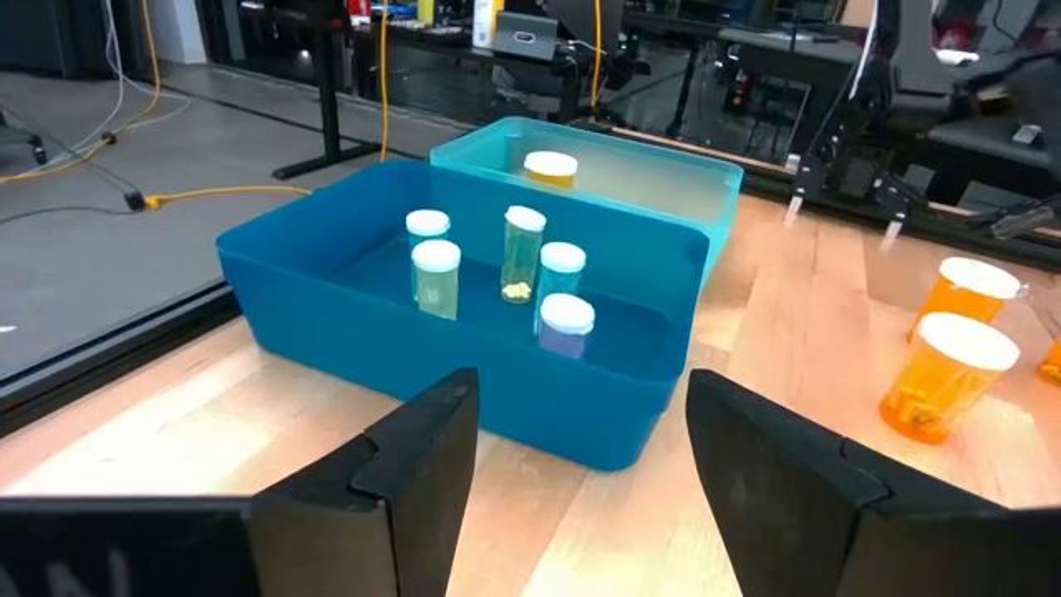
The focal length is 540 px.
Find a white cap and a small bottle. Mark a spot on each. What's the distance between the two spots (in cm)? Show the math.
White cap: at (955, 334), depth ≈ 29.3 cm
Small bottle: at (524, 223), depth ≈ 35.5 cm
Difference in the image plane ≈ 24.9 cm
Depth difference = 35.5 - 29.3 = 6.2 cm
Total distance = √(difference in the image plane² + depth difference²) = √(24.9² + 6.2²) = 25.7 cm
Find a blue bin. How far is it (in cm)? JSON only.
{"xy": [315, 259], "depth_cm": 36.2}
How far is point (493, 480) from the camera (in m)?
0.259
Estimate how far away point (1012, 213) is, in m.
0.550
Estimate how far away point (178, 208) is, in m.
1.960
